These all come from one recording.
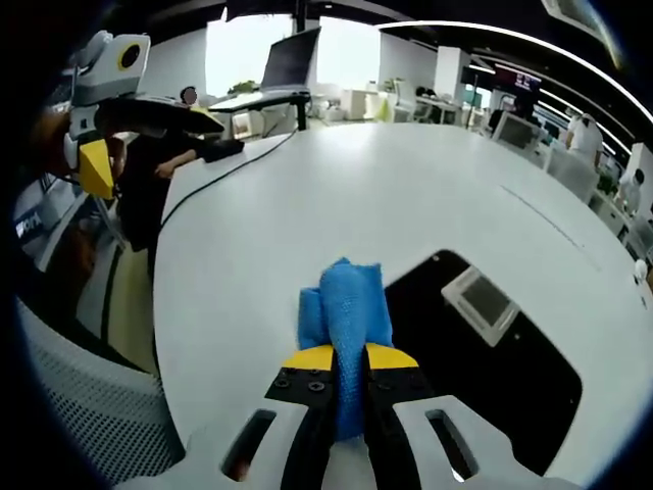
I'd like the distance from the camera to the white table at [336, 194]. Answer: 27.0 cm.
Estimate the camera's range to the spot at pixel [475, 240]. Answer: 21.5 cm.
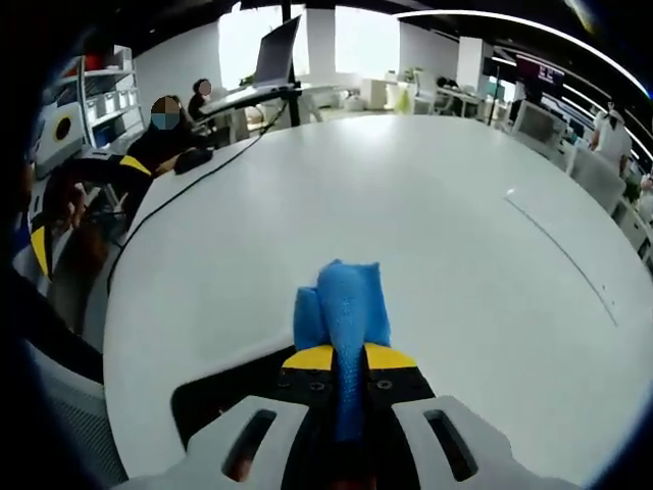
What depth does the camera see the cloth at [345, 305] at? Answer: 11.8 cm.
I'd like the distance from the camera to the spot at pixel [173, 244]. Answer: 20.7 cm.
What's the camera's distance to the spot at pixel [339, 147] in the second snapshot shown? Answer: 36.1 cm.
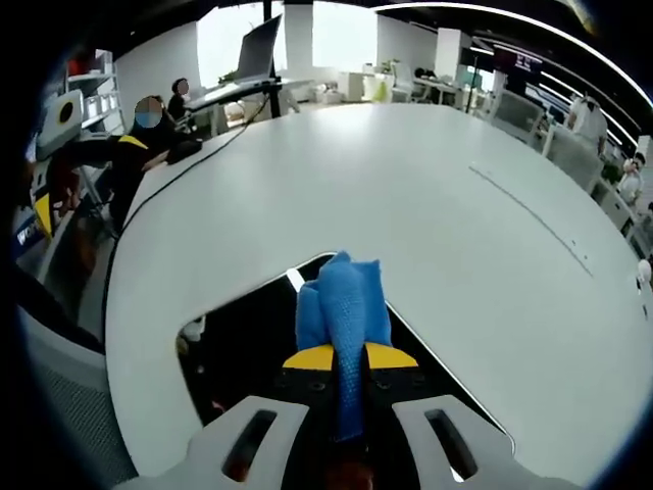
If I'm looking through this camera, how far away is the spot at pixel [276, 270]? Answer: 17.3 cm.
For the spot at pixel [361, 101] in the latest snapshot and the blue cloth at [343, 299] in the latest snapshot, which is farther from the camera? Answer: The spot at pixel [361, 101] in the latest snapshot.
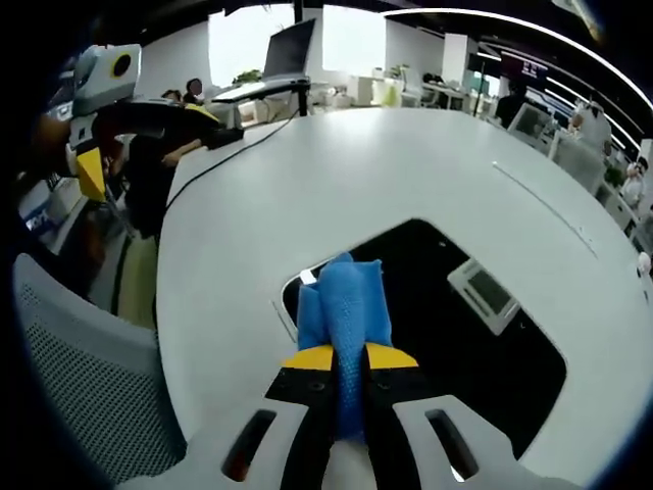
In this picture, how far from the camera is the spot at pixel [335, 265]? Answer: 13.6 cm.
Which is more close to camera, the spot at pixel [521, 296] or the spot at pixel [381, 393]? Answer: The spot at pixel [381, 393].
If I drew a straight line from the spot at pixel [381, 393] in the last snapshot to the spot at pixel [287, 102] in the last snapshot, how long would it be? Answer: 112.1 cm.
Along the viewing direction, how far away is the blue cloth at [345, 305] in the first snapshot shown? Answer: 11.6 cm.
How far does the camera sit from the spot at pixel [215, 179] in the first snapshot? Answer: 30.5 cm.
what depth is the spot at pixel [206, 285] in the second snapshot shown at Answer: 16.8 cm.
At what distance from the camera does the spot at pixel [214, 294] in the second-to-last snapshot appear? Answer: 15.7 cm.
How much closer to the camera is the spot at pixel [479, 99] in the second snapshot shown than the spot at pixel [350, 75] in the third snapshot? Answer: 79.9 cm.
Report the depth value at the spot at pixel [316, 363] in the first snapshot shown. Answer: 8.5 cm.
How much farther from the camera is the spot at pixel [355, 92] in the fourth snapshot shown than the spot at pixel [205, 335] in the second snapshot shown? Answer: 343.6 cm.
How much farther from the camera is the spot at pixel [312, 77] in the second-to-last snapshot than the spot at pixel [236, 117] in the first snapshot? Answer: 49.4 cm.
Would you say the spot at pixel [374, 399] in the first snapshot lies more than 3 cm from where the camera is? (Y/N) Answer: Y.
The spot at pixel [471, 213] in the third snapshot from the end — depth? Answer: 22.8 cm.
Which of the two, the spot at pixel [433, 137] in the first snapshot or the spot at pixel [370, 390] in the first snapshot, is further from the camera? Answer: The spot at pixel [433, 137] in the first snapshot.
